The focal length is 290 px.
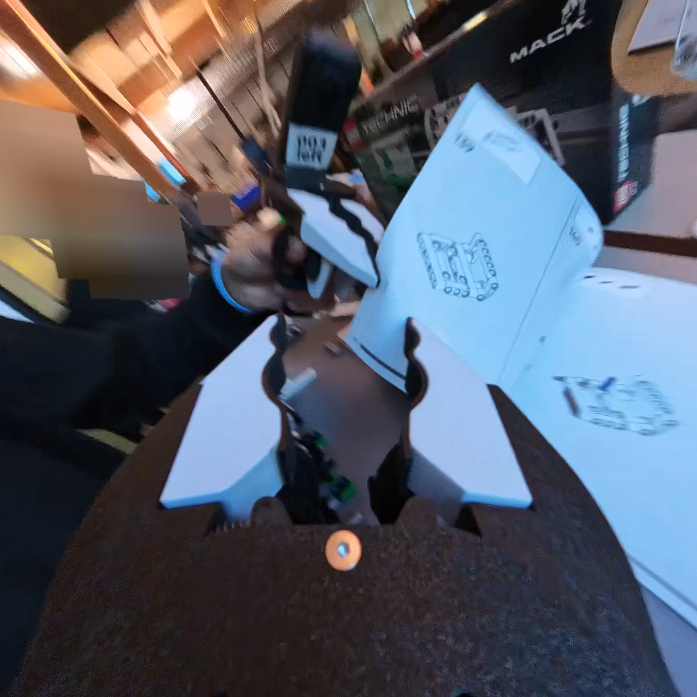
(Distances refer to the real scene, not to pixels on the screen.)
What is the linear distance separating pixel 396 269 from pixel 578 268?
0.422 feet

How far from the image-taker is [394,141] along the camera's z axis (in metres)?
0.396

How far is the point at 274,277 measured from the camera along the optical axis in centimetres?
25.5

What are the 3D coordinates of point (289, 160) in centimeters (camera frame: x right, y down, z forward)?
(-4.8, -15.6, 24.2)

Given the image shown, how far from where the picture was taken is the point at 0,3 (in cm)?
236.6

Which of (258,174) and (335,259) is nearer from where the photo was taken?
(335,259)

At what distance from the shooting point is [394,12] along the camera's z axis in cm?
482.9

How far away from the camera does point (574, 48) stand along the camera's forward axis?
212 mm

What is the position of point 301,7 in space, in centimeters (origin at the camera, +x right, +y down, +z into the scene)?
(-74.2, -541.9, 465.1)

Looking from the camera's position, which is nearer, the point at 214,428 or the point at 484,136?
the point at 214,428

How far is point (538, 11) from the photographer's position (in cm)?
21.2

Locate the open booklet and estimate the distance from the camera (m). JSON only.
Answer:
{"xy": [622, 358], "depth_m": 0.187}

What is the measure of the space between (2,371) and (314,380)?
31.1 cm

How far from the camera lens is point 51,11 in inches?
98.32

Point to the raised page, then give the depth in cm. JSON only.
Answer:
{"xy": [490, 196], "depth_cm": 15.5}

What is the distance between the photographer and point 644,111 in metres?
0.239

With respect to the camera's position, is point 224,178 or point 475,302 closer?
point 475,302

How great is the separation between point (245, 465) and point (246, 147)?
156.6 centimetres

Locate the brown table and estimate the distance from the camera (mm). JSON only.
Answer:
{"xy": [347, 407], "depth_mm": 305}

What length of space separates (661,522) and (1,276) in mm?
3919
